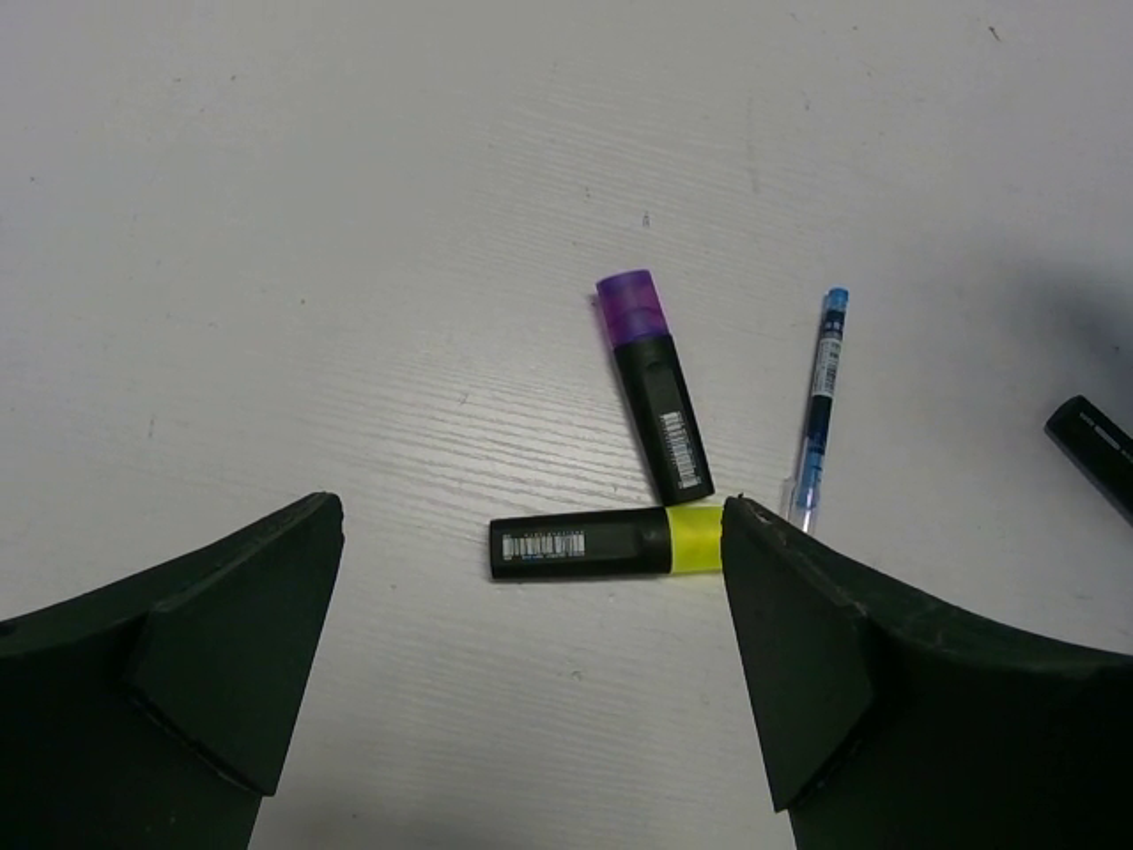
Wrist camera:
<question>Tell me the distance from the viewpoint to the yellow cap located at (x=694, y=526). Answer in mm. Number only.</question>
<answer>283</answer>
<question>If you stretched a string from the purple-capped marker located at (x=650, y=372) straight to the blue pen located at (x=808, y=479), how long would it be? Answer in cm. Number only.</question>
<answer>8.4</answer>
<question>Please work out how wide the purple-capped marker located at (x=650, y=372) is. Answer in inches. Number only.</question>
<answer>1.0</answer>
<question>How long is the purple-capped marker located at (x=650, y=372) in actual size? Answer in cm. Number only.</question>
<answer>10.3</answer>
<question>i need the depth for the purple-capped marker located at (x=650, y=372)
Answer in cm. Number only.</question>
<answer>29.8</answer>
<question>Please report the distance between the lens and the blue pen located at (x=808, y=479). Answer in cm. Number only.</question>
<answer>30.5</answer>
